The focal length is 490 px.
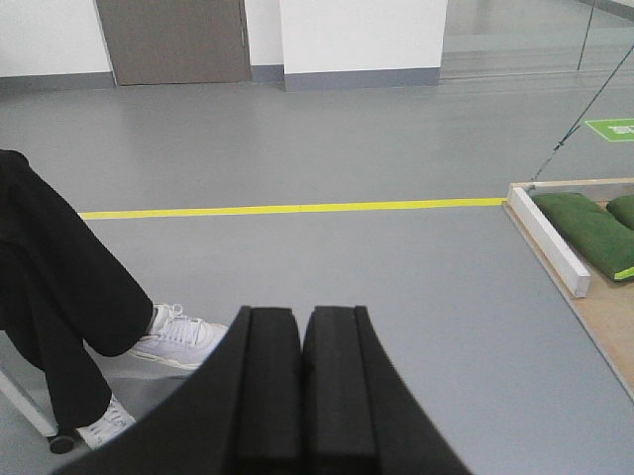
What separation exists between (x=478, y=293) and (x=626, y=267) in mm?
403

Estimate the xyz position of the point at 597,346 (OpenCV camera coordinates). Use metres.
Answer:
(0.728, 0.327, 1.220)

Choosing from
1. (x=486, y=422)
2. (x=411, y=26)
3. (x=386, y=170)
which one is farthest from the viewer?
(x=411, y=26)

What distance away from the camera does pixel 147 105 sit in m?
2.965

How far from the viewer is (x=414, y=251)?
158.9cm

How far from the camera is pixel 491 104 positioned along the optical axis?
2677 mm

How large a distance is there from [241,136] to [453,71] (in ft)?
4.902

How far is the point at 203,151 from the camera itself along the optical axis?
235.3 centimetres

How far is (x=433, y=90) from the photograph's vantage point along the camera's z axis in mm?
2909

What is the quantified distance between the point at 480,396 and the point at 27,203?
1011 mm

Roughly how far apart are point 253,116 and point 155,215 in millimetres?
1048

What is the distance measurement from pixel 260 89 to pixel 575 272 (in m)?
2.256

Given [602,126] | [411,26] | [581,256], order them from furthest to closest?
[411,26] > [602,126] > [581,256]

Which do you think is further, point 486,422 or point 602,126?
point 602,126

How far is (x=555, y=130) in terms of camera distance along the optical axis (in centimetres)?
235.1

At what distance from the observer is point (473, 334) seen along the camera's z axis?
127.8 centimetres

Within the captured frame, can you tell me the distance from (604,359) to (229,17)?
2.722 metres

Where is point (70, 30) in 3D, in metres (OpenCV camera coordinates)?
(-1.484, -1.178, 3.105)

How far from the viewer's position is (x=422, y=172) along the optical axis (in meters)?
2.058

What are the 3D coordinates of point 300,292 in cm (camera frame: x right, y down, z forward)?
(-1.4, 22.9, 145.2)

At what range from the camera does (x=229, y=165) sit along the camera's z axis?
2.210m

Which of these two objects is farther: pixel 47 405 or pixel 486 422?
pixel 47 405
